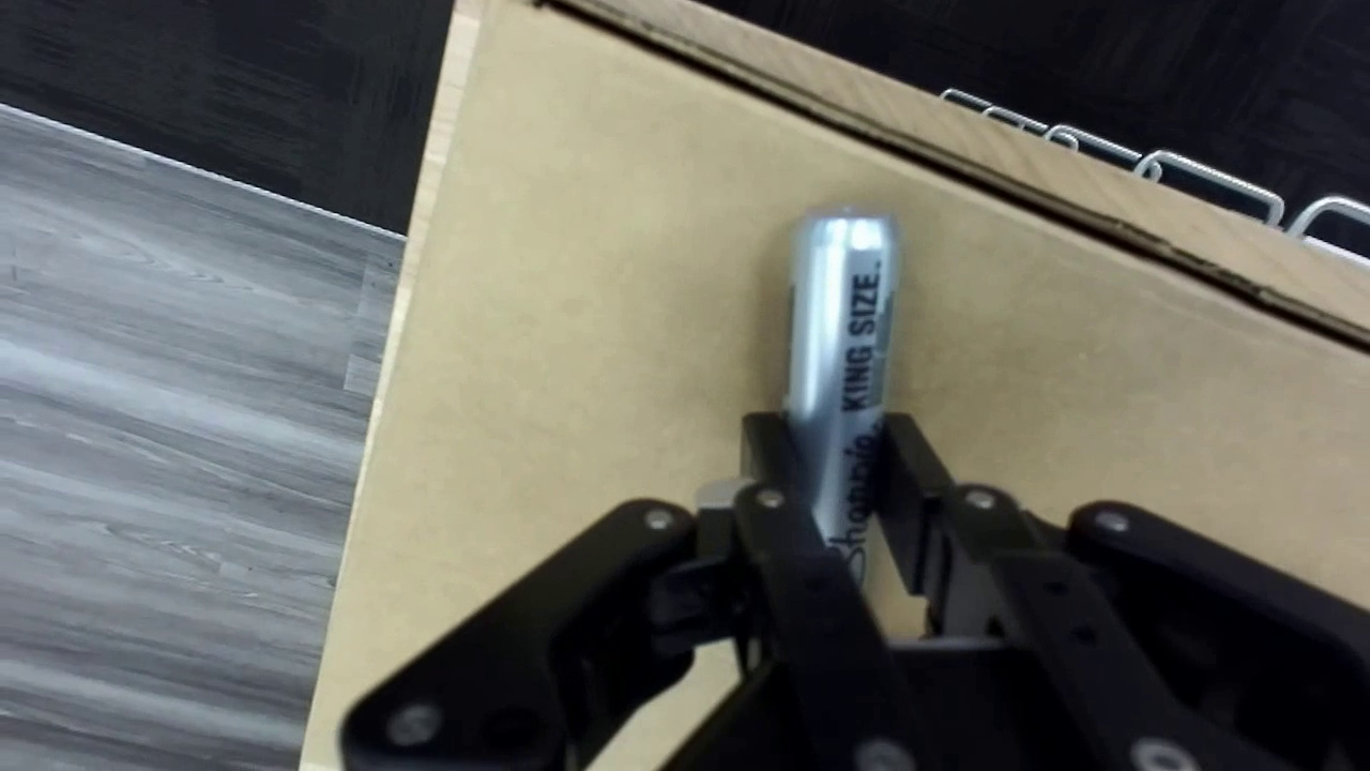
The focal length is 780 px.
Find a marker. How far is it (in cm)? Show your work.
Position in the image: (840, 310)
Endpoints: (786, 395), (883, 401)
Apparent size = √((883 - 786)² + (401 - 395)²) = 97 px
Physical size ≈ 1.9 cm
Distance from the camera = focal length · physical size / apparent size = 780 · 1.9 / 97 = 15.3 cm
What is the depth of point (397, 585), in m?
0.20
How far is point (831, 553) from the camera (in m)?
0.10
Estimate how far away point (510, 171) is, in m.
0.16
